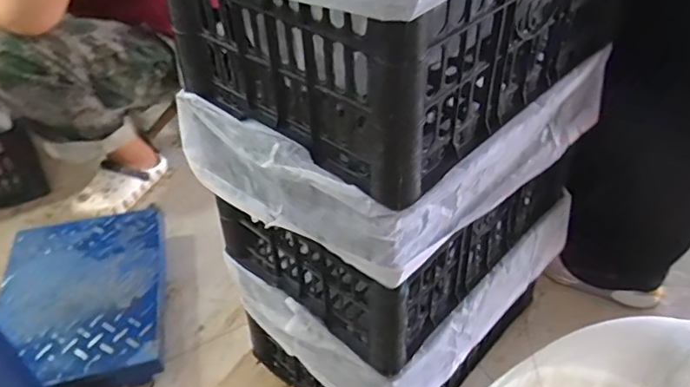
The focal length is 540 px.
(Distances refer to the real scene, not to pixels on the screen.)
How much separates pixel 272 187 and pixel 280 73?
0.542 feet

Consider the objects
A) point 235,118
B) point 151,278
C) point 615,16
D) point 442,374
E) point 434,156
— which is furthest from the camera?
point 151,278

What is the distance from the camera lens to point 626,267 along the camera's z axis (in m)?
1.032

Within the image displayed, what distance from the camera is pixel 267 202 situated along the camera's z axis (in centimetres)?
65.4

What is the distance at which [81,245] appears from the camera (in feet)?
3.661

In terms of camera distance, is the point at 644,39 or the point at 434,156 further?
the point at 644,39

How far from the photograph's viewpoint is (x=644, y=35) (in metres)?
0.716

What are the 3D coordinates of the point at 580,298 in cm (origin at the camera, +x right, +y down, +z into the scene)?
(47.9, 21.3, 109.6)

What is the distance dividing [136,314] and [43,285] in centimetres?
22.0

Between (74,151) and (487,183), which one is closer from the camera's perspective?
(487,183)

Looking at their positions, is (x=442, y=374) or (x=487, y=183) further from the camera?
(x=442, y=374)

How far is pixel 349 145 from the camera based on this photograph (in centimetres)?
50.3

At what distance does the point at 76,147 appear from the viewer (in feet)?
3.898

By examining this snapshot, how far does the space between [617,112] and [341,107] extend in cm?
50.3

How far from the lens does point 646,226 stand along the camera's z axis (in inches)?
38.49

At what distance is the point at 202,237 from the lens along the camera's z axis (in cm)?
119.6

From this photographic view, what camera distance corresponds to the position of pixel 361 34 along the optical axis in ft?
1.386

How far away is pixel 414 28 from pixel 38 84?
92.8 cm

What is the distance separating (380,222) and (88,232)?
859mm

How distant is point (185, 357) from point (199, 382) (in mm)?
67

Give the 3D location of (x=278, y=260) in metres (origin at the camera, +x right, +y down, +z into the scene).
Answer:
(-0.095, 0.096, 0.777)

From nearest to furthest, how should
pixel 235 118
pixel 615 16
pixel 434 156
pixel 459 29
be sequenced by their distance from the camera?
pixel 459 29
pixel 434 156
pixel 235 118
pixel 615 16

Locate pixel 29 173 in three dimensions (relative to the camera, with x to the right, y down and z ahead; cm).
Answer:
(-78.3, -4.9, 135.4)
